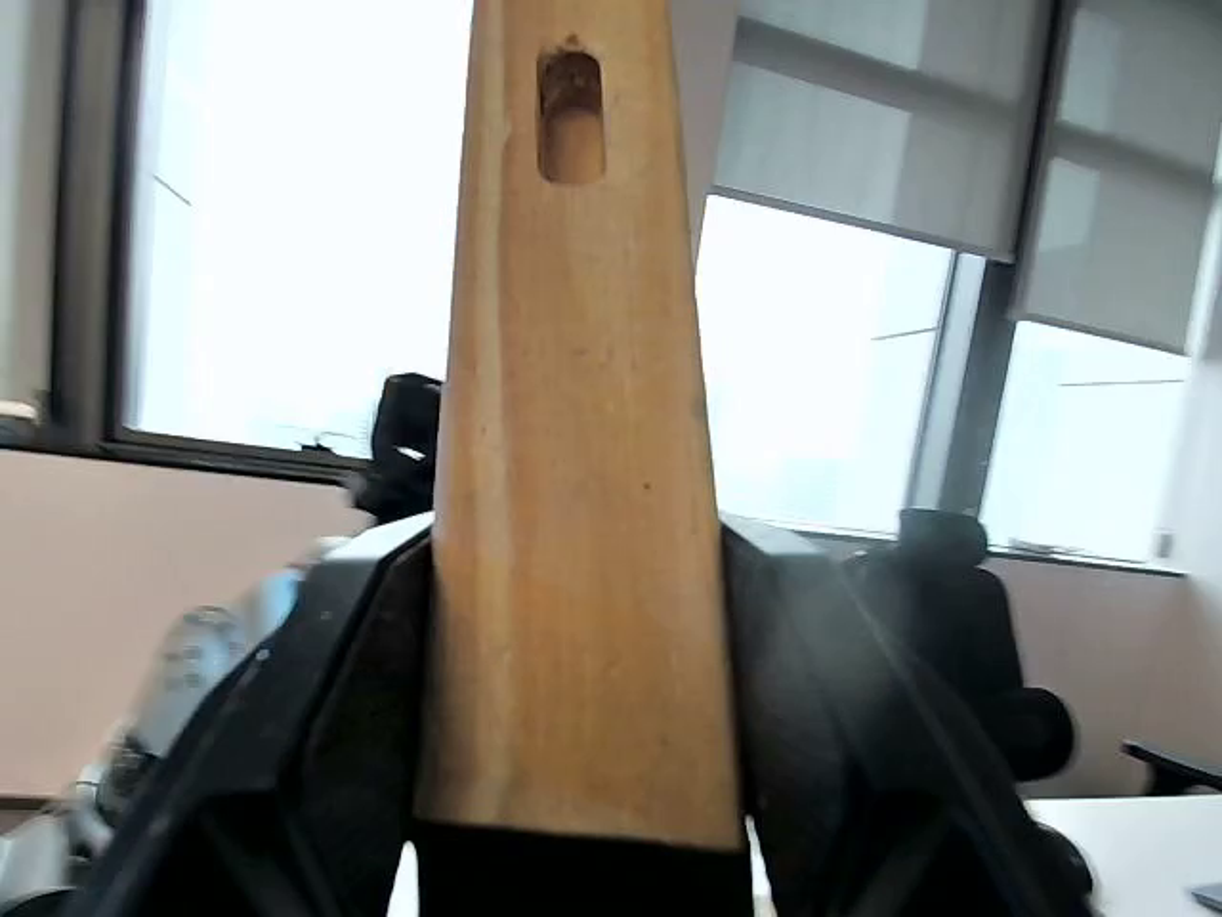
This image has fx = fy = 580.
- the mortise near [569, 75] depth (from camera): 106 millimeters.
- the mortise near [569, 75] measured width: 11 millimeters.
